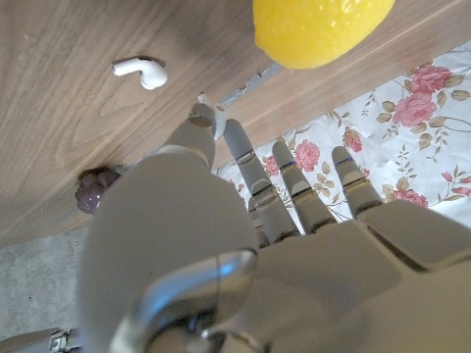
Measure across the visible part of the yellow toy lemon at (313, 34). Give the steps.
Actual size: about 5.7 cm
Endpoints: (255, 34), (368, 34)
Size in pixels = 368 - 255 = 113 px
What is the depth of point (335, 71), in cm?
27.2
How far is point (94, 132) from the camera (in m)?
0.21
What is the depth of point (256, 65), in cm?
20.2
